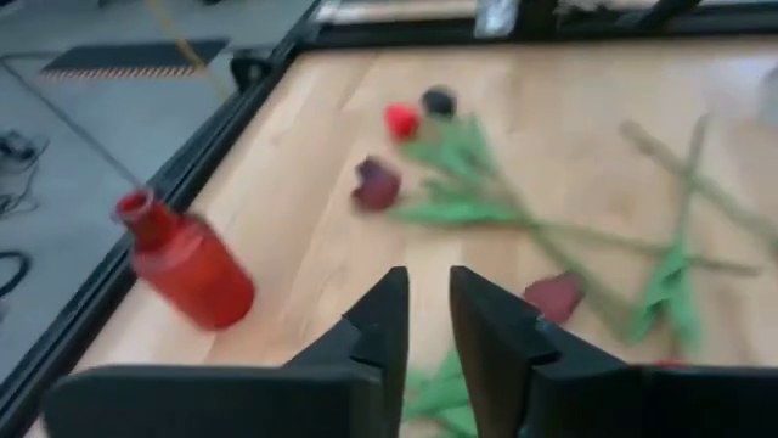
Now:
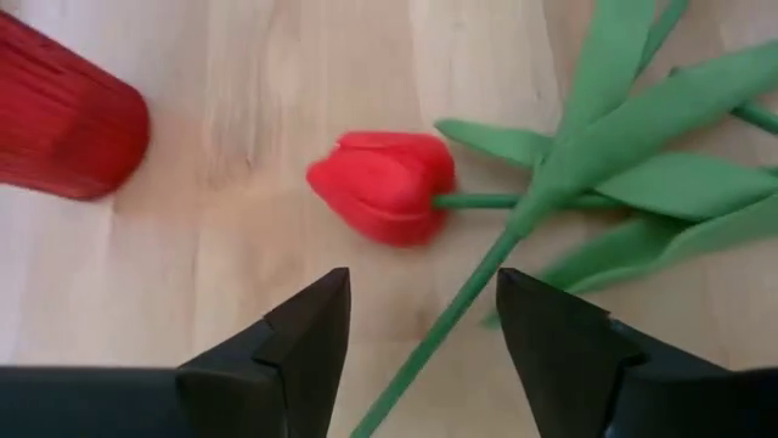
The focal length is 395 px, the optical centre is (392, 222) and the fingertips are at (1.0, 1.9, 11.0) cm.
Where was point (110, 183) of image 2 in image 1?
[220, 329]
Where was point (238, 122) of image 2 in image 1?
[298, 318]
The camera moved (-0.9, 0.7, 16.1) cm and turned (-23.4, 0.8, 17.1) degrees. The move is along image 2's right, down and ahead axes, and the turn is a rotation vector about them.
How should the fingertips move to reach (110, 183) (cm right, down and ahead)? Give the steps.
Same point in image 1: (220, 329)
Lens distortion: small
Corrected for the turn = (220, 329) rotated by (23.4, -0.8, -17.1) degrees = (236, 212)
Parallax in x = 236 - 110 = 126 px
Pixels from centre = 236 - 392 = -156 px
Depth = (focal length * move right - pixels from centre * move ahead) / parallax = (395 * (-0.9) - (-156) * 16.1) / 126 = (-355.5 - (-2511.6)) / 126 = 2156.1 / 126 = 17.1 cm
Right of the camera: about -12.4 cm
Down from the camera: about -1.7 cm
Offset = (right, down, depth) - fingertips = (-12.4, -1.7, 17.1) - (1.0, 1.9, 11.0) = (-13.4, -3.6, 6.1) cm
Would the fingertips close on that exact spot? no
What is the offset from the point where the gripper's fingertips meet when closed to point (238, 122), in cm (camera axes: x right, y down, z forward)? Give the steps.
Same point in image 1: (298, 318)
Lens distortion: small
Corrected for the turn = (298, 318) rotated by (23.4, -0.8, -17.1) degrees = (303, 180)
Parallax in x = 303 - 238 = 65 px
Pixels from centre = 303 - 392 = -89 px
Depth = (focal length * move right - pixels from centre * move ahead) / parallax = (395 * (-0.9) - (-89) * 16.1) / 65 = (-355.5 - (-1432.9)) / 65 = 1077.4 / 65 = 16.6 cm
Right of the camera = (x - centre x) * depth / focal length = (238 - 392) * 16.6 / 395 = -6.5 cm
Down from the camera = (y - centre y) * depth / focal length = (122 - 222) * 16.6 / 395 = -4.2 cm
Offset = (right, down, depth) - fingertips = (-6.5, -4.2, 16.6) - (1.0, 1.9, 11.0) = (-7.5, -6.1, 5.6) cm
Would the fingertips close on that exact spot? no
